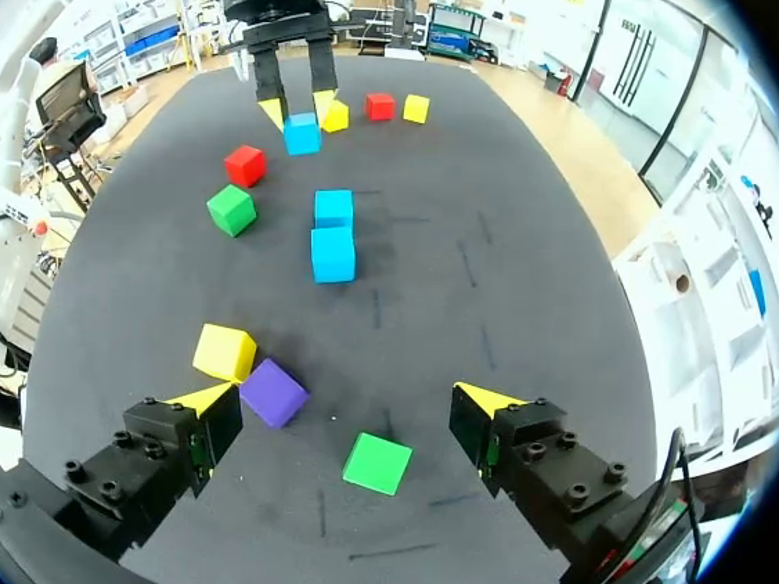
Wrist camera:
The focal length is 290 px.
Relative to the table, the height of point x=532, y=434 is 127 millimeters.
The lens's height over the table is 197 millimeters.
